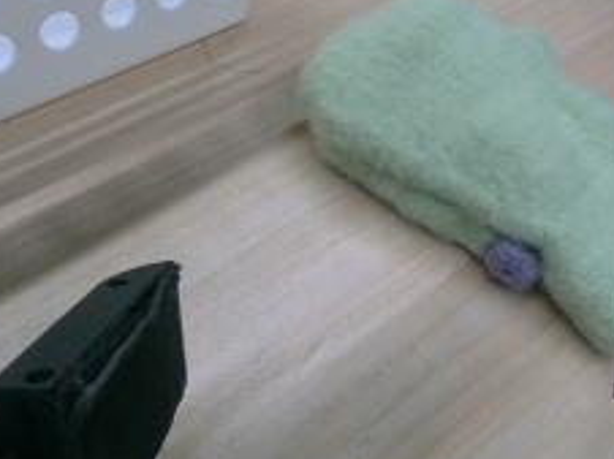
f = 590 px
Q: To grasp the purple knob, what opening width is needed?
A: 1.4 centimeters
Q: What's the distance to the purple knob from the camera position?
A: 14.2 centimeters
